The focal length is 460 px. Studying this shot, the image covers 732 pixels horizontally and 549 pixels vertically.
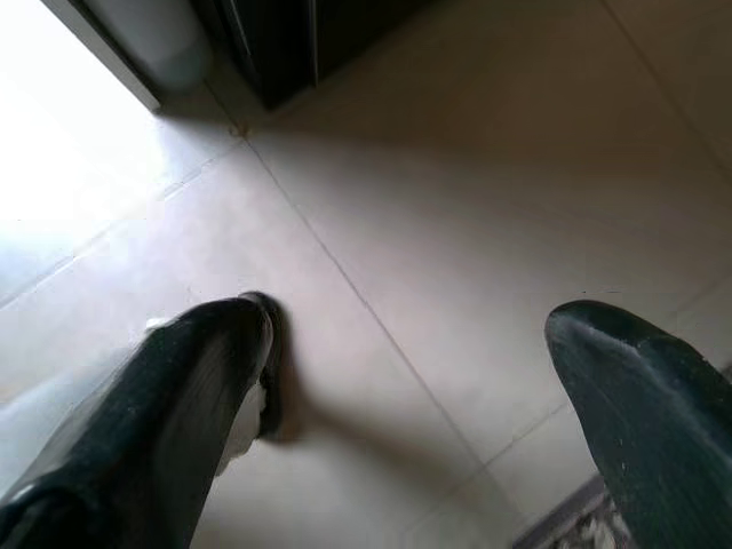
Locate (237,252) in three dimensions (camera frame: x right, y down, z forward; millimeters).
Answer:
(-182, -23, 652)

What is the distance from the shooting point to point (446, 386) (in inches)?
26.35

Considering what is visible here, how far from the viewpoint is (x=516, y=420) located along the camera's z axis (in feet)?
2.24

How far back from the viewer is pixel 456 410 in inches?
26.32

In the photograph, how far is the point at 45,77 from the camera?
2.100 ft

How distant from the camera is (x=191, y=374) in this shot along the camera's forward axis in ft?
0.22

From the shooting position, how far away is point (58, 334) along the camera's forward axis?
0.64m

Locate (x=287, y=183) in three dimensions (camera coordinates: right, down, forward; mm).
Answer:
(-112, -122, 660)

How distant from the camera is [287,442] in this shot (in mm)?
648

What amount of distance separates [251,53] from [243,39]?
0.03 meters

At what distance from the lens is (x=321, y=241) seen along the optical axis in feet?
2.17

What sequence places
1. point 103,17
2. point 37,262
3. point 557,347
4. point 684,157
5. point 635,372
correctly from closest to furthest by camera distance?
point 635,372, point 557,347, point 103,17, point 37,262, point 684,157

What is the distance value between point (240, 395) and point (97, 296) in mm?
656

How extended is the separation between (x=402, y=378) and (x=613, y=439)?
59.7 centimetres

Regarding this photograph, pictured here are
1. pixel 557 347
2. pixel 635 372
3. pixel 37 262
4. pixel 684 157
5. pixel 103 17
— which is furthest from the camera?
pixel 684 157

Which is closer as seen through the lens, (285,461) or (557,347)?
(557,347)

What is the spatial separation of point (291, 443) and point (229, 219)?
12.94 inches

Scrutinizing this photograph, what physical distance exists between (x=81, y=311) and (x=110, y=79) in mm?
327

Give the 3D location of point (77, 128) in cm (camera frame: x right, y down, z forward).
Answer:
(-40.5, -19.6, 64.4)

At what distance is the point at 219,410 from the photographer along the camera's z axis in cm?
7.9

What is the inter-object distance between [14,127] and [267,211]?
36.4 cm

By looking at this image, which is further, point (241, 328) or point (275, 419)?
point (275, 419)
